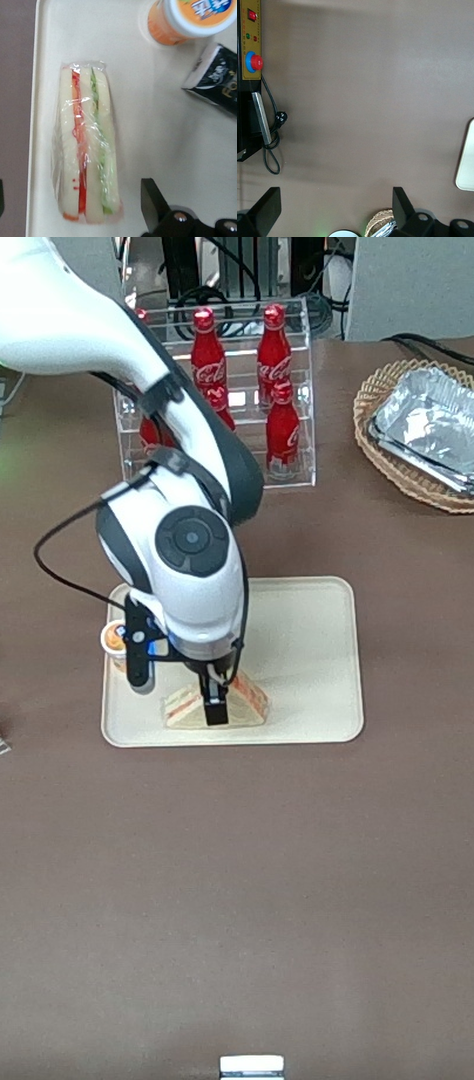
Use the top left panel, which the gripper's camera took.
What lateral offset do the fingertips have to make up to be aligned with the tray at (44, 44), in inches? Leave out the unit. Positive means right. -1.5
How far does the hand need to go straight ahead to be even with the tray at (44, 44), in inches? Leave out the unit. 4.4
